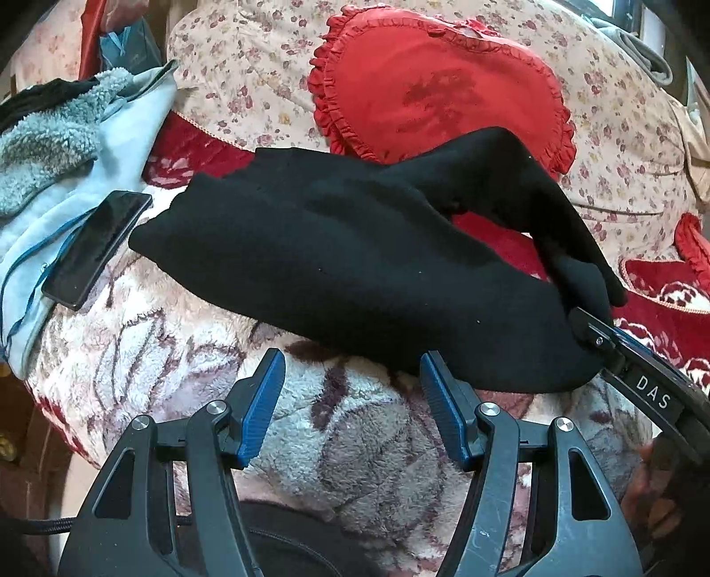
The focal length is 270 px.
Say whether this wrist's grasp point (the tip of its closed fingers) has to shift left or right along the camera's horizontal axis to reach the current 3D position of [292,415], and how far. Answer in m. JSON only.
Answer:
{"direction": "left", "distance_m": 0.031}

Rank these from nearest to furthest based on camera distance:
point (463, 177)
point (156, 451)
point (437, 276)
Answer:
1. point (156, 451)
2. point (437, 276)
3. point (463, 177)

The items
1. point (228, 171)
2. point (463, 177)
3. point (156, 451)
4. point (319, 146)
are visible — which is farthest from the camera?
point (319, 146)

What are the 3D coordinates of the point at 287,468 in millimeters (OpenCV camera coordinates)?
(-33, 91, 116)

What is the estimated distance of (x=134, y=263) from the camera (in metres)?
0.18

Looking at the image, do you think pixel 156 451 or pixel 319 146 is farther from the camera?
pixel 319 146

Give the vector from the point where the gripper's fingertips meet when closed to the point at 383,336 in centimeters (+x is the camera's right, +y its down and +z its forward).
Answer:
(1.7, -1.0, 1.5)

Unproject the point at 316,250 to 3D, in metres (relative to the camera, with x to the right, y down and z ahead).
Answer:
(-0.020, -0.022, 0.151)

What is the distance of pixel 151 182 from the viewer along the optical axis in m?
0.28

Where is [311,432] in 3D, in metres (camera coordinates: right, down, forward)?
(-0.021, 0.073, 0.127)

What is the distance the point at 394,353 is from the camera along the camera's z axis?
147 millimetres

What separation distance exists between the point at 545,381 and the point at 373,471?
13.1cm

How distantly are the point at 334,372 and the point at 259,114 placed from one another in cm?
50.4

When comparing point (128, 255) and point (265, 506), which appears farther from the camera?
point (128, 255)

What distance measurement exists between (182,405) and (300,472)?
76 mm

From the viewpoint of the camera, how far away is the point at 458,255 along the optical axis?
18.3cm

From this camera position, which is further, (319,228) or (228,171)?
(228,171)

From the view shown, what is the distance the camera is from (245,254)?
5.85 inches

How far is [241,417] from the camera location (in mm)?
72

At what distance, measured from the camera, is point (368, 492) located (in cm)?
11.4

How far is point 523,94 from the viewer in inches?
9.86

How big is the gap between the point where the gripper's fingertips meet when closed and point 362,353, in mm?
21

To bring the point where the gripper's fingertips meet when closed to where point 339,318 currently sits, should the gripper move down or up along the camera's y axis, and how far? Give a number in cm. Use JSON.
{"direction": "up", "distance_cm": 2.0}

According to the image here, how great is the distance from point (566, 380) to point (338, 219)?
202mm

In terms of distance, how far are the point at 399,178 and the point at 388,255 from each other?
7.8cm

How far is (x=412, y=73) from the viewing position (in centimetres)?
27.0

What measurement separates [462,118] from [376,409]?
35.7 centimetres
